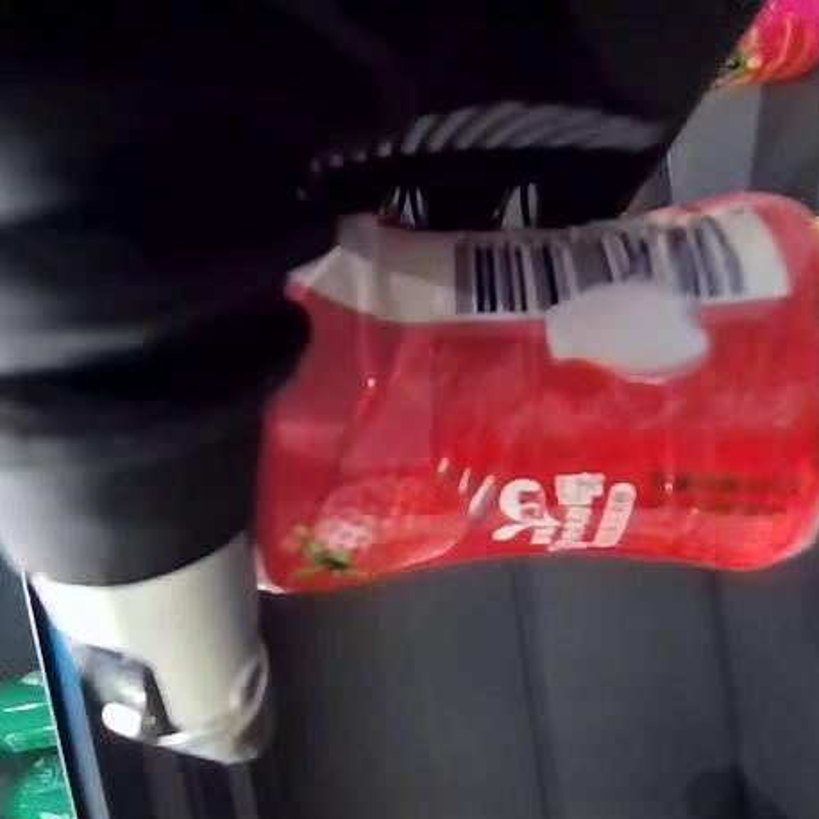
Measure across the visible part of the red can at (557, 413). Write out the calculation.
True size ≈ 5.1 cm
Edges: (550, 231), (564, 552)
Size in pixels = √((564 - 550)² + (552 - 231)²) = 321 px
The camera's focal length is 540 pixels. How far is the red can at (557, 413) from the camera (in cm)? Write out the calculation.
Distance = focal length × true size / size in pixels = 540 × 5.1 / 321 = 8.6 cm
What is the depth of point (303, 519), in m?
0.079
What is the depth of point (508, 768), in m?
0.509
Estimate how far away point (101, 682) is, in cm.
8.2
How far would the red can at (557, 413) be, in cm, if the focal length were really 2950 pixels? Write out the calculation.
Distance = focal length × true size / size in pixels = 2950 × 5.1 / 321 = 46.9 cm
